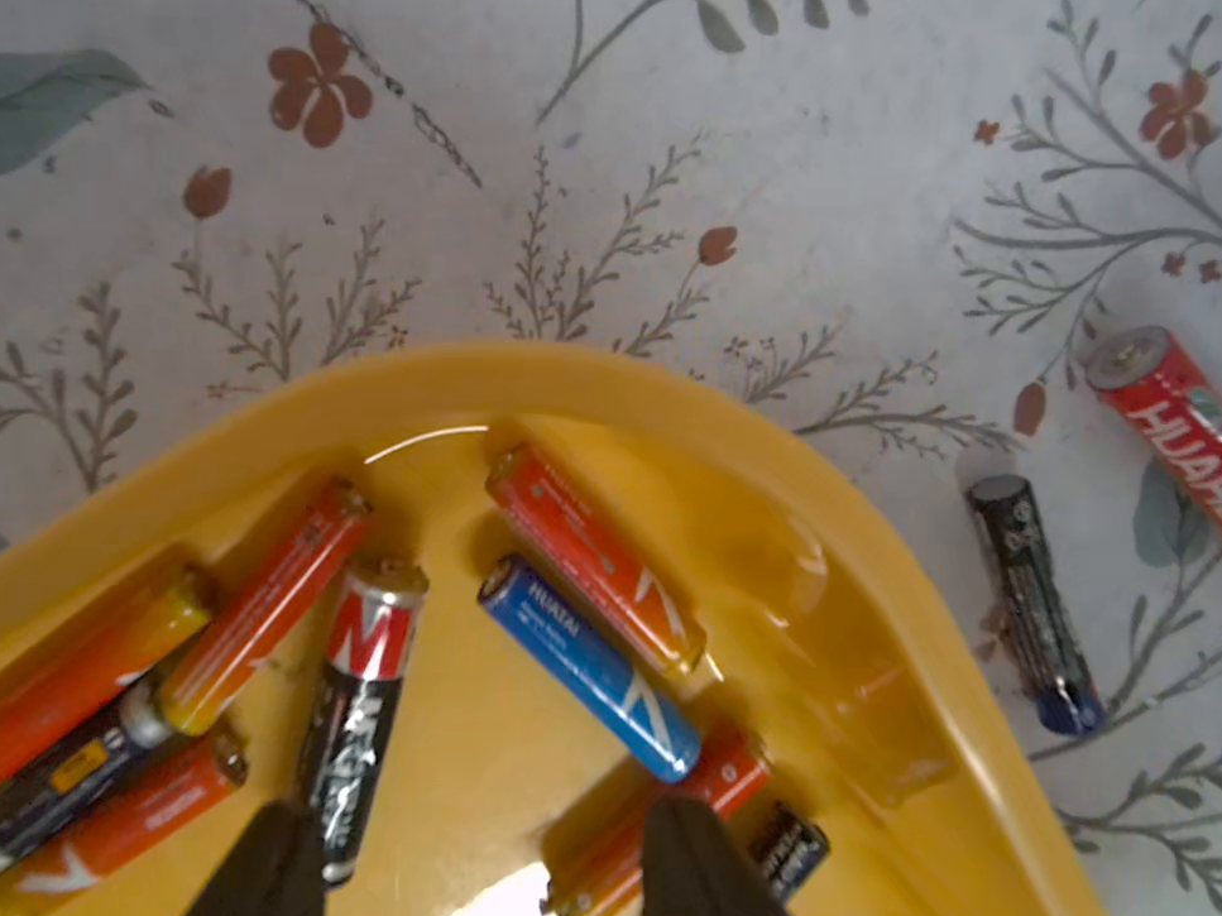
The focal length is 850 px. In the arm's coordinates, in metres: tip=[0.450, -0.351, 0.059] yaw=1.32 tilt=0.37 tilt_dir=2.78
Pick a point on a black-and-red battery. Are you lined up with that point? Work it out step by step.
Black-and-red battery: pixel (362, 703)
Spot straight below the gripper: (496, 653)
Offset right in the picture: about -0.022 m
Offset up in the picture: about -0.004 m
Picture right, in the arm's axes = (cos(yaw), sin(yaw)) = (cos(1.32), sin(1.32)) = (0.248, 0.969)
Picture up, in the arm's axes = (-sin(yaw), cos(yaw)) = (-0.969, 0.248)
Move = offset right * picture right + offset up * picture up = -0.022 * (0.248, 0.969) + (-0.004) * (-0.969, 0.248) = (-0.002, -0.022) m
Goal = tip + move = (0.450, -0.351) + (-0.002, -0.022) = (0.448, -0.373) m
Distance to move = sqrt((-0.002)^2 + (-0.022)^2) = 0.022 m
Lined up (within 0.02 m)? 0.022 >= 0.02, so no
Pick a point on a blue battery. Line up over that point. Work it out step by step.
Blue battery: pixel (585, 670)
Spot straight below the gripper: (496, 653)
Offset right in the picture: about 0.015 m
Offset up in the picture: about 0.000 m
Picture right, in the arm's axes = (cos(yaw), sin(yaw)) = (cos(1.32), sin(1.32)) = (0.248, 0.969)
Picture up, in the arm's axes = (-sin(yaw), cos(yaw)) = (-0.969, 0.248)
Move = offset right * picture right + offset up * picture up = 0.015 * (0.248, 0.969) + 0.000 * (-0.969, 0.248) = (0.004, 0.015) m
Goal = tip + move = (0.450, -0.351) + (0.004, 0.015) = (0.454, -0.336) m
Distance to move = sqrt(0.004^2 + 0.015^2) = 0.016 m
Lined up to begin with (within 0.02 m)? 0.016 < 0.02, so yes
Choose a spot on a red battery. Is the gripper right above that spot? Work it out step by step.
Red battery: pixel (1217, 456)
Spot straight below the gripper: (496, 653)
Offset right in the picture: about 0.121 m
Offset up in the picture: about 0.030 m
Picture right, in the arm's axes = (cos(yaw), sin(yaw)) = (cos(1.32), sin(1.32)) = (0.248, 0.969)
Picture up, in the arm's axes = (-sin(yaw), cos(yaw)) = (-0.969, 0.248)
Move = offset right * picture right + offset up * picture up = 0.121 * (0.248, 0.969) + 0.030 * (-0.969, 0.248) = (0.001, 0.125) m
Goal = tip + move = (0.450, -0.351) + (0.001, 0.125) = (0.451, -0.226) m
Distance to move = sqrt(0.001^2 + 0.125^2) = 0.125 m
Lined up (within 0.02 m)? 0.125 >= 0.02, so no
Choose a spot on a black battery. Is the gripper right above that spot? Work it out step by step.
Black battery: pixel (1038, 604)
Spot straight below the gripper: (496, 653)
Offset right in the picture: about 0.092 m
Offset up in the picture: about 0.006 m
Picture right, in the arm's axes = (cos(yaw), sin(yaw)) = (cos(1.32), sin(1.32)) = (0.248, 0.969)
Picture up, in the arm's axes = (-sin(yaw), cos(yaw)) = (-0.969, 0.248)
Move = offset right * picture right + offset up * picture up = 0.092 * (0.248, 0.969) + 0.006 * (-0.969, 0.248) = (0.017, 0.091) m
Goal = tip + move = (0.450, -0.351) + (0.017, 0.091) = (0.467, -0.260) m
Distance to move = sqrt(0.017^2 + 0.091^2) = 0.093 m
Lined up (within 0.02 m)? 0.093 >= 0.02, so no
